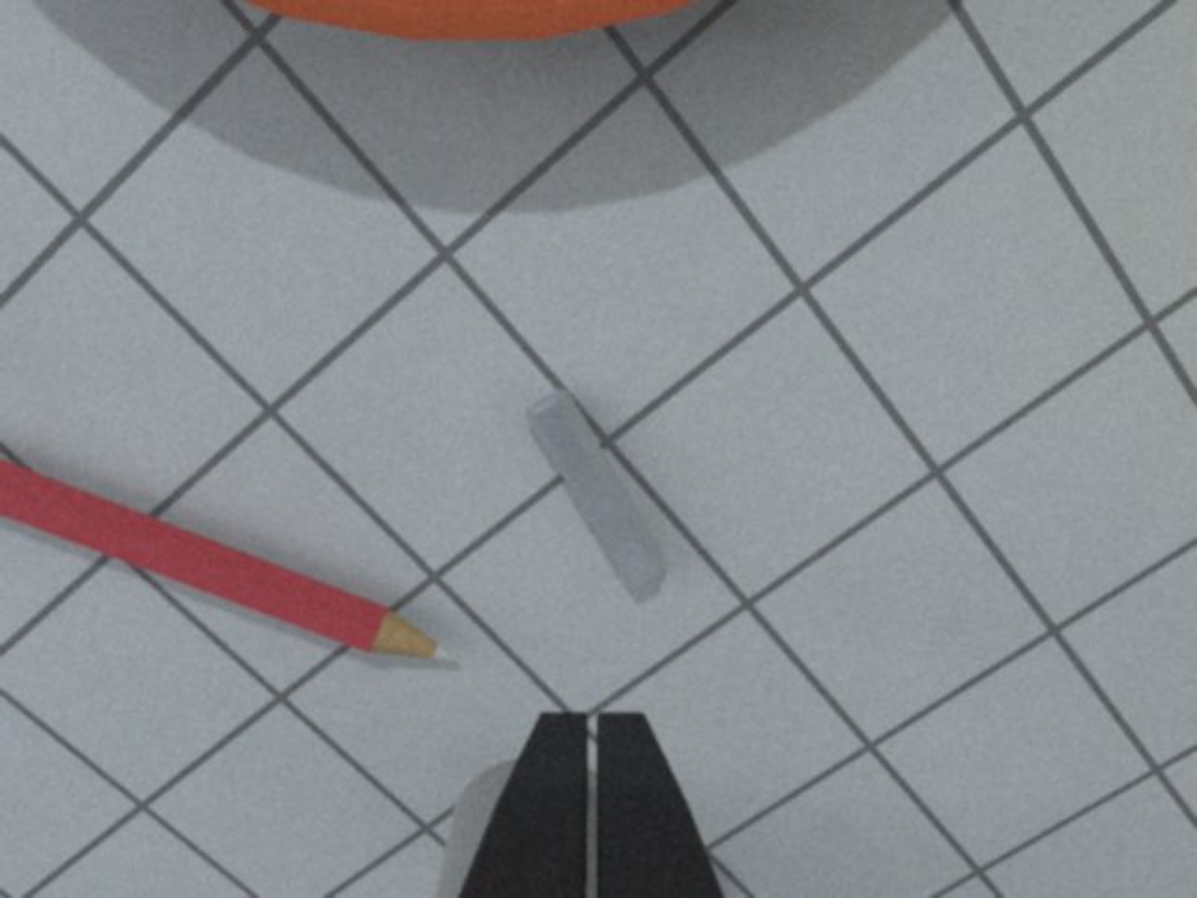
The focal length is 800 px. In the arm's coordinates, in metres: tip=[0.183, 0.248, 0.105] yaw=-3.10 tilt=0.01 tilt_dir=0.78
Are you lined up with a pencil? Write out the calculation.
Pencil: at (208, 565)
Spot straight below the gripper: (595, 568)
Gap right in the image ≈ -0.066 m
Gap up in the image ≈ 0.004 m
Image right, in the arm's axes = (cos(yaw), sin(yaw)) = (cos(-3.10), sin(-3.10)) = (-0.999, -0.042)
Image up, in the arm's axes = (-sin(yaw), cos(yaw)) = (0.042, -0.999)
Move = gap right × image right + gap up × image up = -0.066 × (-0.999, -0.042) + 0.004 × (0.042, -0.999) = (0.066, -0.001) m
Goal = tip + move = (0.183, 0.248) + (0.066, -0.001) = (0.249, 0.247) m
Length of the move = √(0.066² + (-0.001)²) = 0.066 m
Lined up (within 0.02 m)? 0.066 ≥ 0.02, so no
